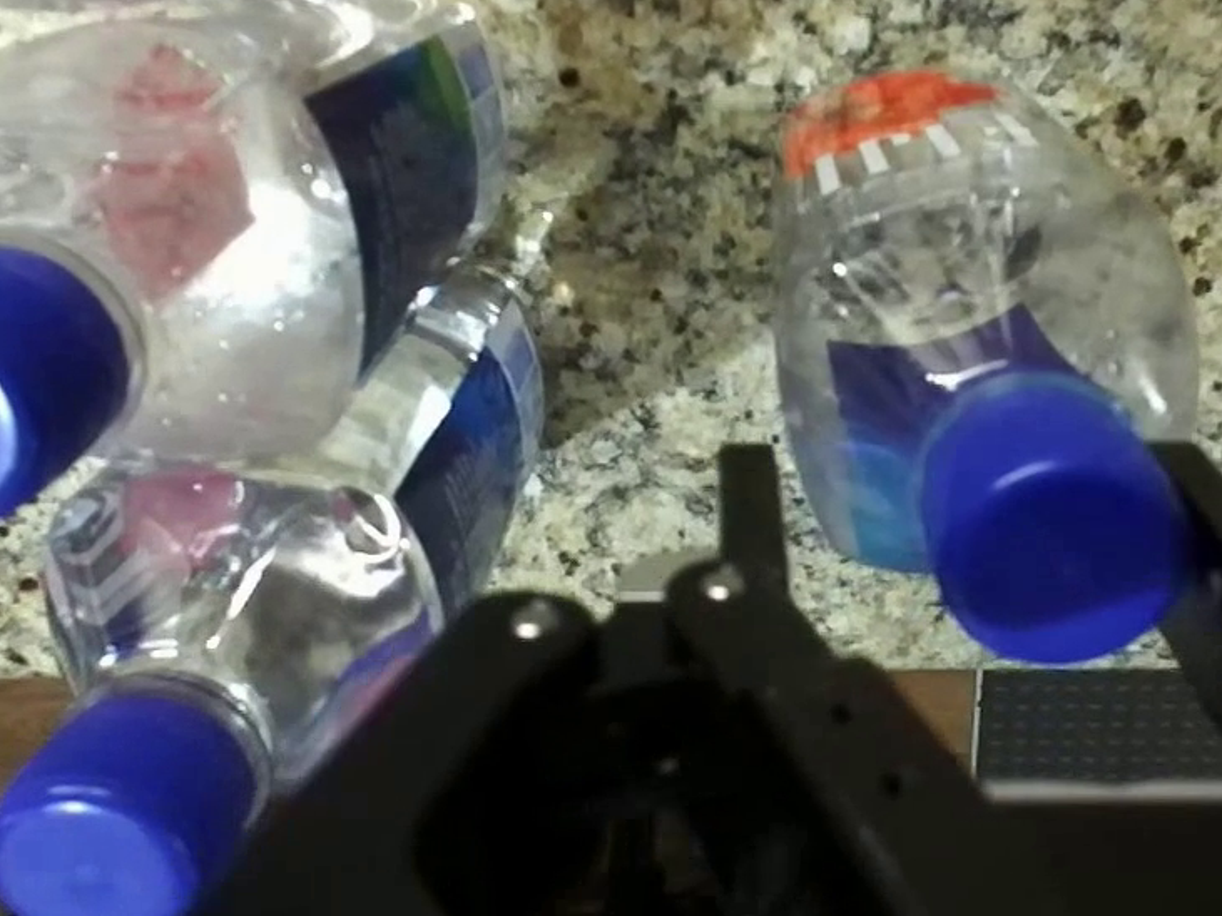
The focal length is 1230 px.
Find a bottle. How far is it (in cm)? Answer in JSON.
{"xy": [203, 184], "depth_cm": 16.4}
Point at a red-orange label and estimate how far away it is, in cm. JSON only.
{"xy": [886, 106], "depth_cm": 24.4}
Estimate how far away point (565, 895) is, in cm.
11.5
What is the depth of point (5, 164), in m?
0.160
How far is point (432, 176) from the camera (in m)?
0.224
